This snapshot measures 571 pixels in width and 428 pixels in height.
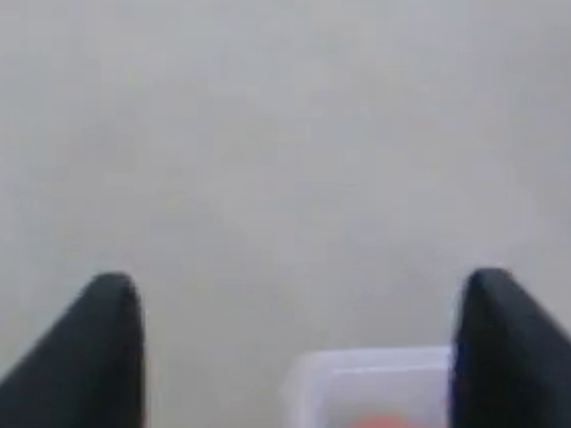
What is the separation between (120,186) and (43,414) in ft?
0.930

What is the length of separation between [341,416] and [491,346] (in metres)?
0.209

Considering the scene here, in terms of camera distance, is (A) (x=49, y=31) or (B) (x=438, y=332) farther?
(A) (x=49, y=31)

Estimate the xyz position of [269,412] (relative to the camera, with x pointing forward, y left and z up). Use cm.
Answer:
(33.3, 0.5, -6.3)

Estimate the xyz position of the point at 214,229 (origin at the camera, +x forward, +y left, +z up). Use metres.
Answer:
(0.365, 0.026, -0.005)

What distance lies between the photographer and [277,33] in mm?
418

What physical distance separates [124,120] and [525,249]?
0.161 meters

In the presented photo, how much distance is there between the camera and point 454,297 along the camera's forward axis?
361 millimetres

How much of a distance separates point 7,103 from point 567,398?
0.323 metres

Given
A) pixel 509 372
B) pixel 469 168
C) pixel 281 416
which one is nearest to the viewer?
pixel 509 372

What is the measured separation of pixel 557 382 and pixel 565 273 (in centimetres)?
30.0

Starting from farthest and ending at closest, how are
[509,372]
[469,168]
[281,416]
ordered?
[469,168] → [281,416] → [509,372]

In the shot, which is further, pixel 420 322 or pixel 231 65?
pixel 231 65

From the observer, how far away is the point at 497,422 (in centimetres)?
8.7

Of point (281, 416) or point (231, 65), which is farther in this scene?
point (231, 65)

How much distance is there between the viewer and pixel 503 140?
0.408 m

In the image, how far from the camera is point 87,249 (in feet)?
1.156

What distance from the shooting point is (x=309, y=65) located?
1.348 ft

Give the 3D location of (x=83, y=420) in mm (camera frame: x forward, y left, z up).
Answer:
(88, 17, -17)

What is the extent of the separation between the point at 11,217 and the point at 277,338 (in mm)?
102

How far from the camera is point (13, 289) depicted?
0.341 meters

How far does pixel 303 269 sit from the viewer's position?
36.3 cm

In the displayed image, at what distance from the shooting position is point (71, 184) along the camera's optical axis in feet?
1.195
